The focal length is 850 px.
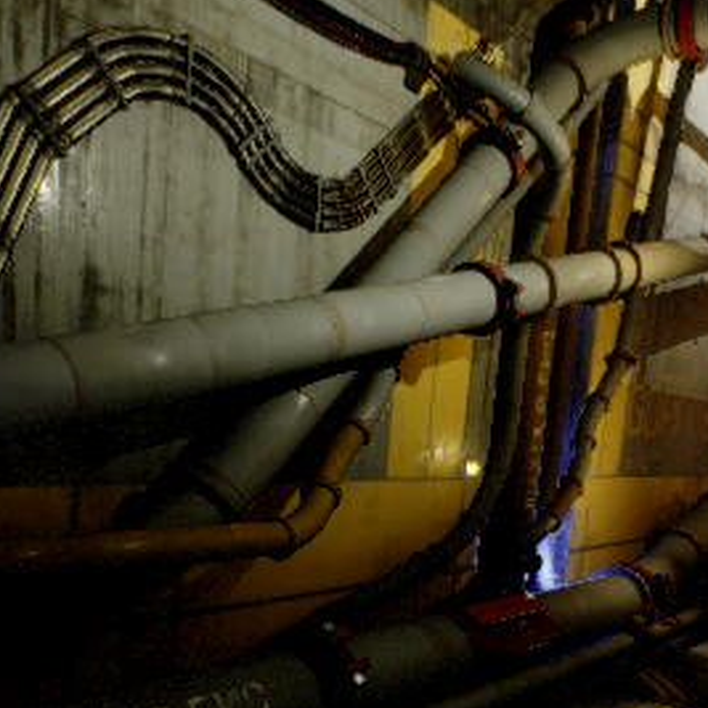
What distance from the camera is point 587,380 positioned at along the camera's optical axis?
11.7 metres

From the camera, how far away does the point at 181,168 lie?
6559mm

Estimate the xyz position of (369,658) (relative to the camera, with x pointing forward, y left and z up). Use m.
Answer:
(6.43, -0.14, -2.45)

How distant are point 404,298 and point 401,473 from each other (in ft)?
8.33

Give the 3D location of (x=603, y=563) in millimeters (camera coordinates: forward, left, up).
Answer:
(12416, -3841, -3228)

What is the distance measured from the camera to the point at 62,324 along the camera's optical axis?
19.1ft

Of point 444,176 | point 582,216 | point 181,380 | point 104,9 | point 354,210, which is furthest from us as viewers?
point 582,216

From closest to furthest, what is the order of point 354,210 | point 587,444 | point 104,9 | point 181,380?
point 181,380
point 104,9
point 354,210
point 587,444

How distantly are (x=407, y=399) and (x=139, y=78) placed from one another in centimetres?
381

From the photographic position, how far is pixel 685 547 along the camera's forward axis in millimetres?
11861

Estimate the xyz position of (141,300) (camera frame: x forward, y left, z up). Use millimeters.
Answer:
(6289, 1472, 306)

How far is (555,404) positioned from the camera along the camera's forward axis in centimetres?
1123

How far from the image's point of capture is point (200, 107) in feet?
21.6

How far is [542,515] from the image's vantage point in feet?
31.8

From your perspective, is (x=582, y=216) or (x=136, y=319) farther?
(x=582, y=216)

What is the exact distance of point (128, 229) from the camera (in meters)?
6.22

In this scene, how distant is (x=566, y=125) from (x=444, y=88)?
6.29ft

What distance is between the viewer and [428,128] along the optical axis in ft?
28.3

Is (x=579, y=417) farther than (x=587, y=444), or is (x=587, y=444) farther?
(x=579, y=417)

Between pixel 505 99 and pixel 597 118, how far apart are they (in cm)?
345

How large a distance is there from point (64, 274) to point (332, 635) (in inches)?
120

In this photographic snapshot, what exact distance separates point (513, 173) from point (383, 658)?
15.5 feet
